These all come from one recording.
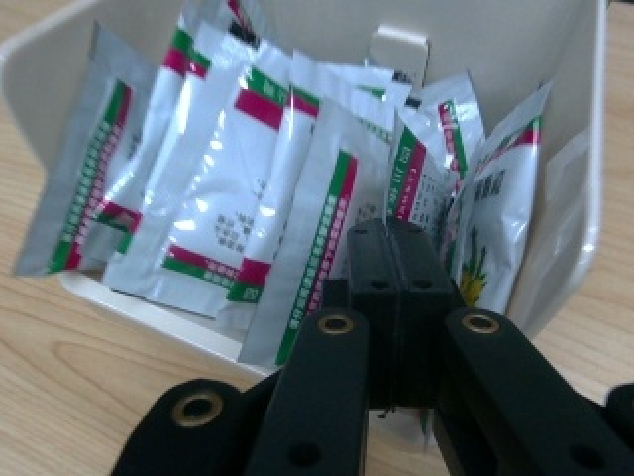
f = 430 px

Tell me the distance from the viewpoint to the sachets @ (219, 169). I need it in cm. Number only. 12.7
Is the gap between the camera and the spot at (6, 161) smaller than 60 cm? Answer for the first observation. Yes
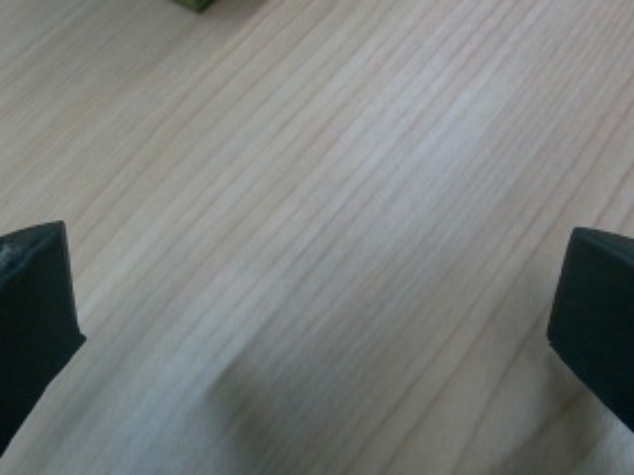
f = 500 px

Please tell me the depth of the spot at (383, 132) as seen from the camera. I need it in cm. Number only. 13.6
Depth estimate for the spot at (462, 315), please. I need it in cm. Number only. 11.2
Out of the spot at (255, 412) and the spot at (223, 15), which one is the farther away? spot at (223, 15)
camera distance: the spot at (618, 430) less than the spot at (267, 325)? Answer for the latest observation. Yes
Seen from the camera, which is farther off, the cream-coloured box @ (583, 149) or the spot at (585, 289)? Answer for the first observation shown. spot at (585, 289)
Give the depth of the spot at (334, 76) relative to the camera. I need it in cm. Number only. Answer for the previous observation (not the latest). 13.1
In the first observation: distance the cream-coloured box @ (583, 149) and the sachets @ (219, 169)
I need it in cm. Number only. 9.4
